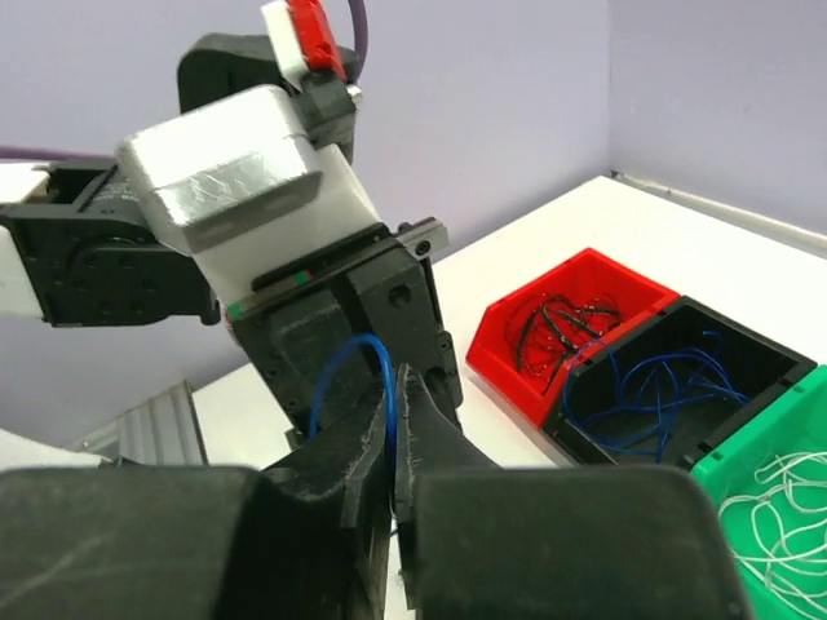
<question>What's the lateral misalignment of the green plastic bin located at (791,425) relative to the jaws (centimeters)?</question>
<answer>28.4 centimeters right.</answer>
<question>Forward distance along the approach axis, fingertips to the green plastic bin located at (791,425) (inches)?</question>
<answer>3.7 inches.</answer>
